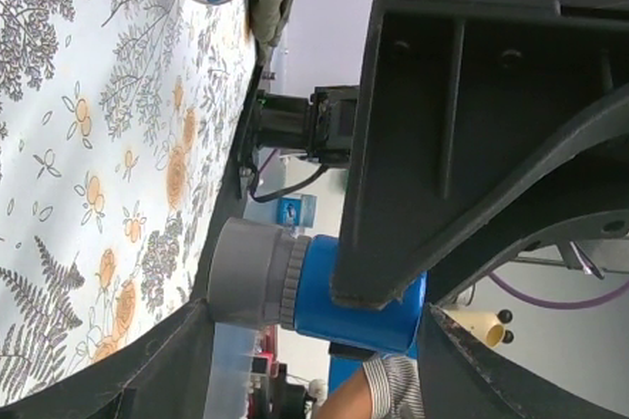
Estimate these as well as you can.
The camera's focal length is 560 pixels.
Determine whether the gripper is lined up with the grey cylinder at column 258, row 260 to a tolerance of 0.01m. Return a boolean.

false

